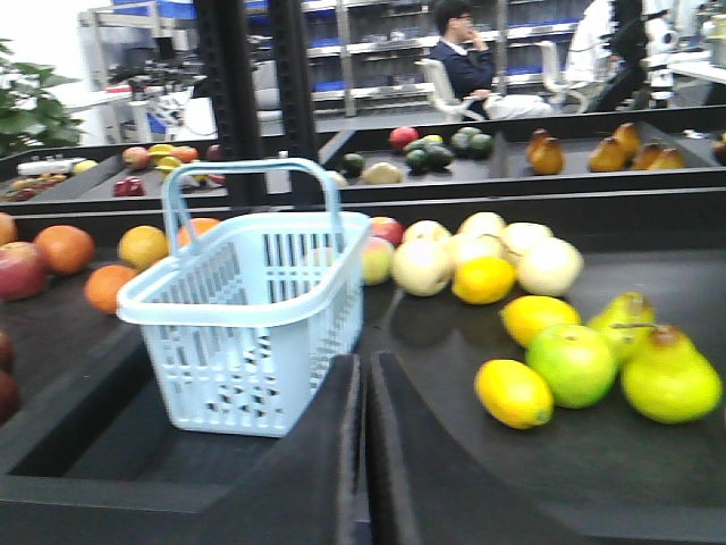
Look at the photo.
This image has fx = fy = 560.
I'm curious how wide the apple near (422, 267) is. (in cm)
8.4 cm
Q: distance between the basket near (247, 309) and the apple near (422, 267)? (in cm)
36.0 cm
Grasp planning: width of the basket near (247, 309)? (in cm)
26.2 cm
